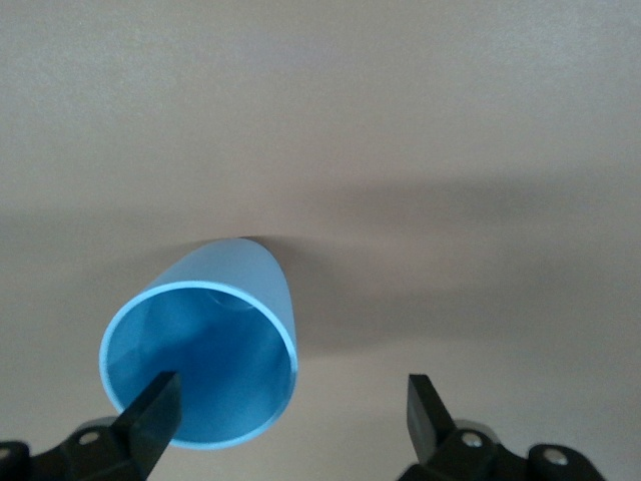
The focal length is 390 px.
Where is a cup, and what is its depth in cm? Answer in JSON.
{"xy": [212, 321], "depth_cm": 24.3}
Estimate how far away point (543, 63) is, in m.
0.223
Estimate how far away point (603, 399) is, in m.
0.293
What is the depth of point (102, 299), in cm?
25.6
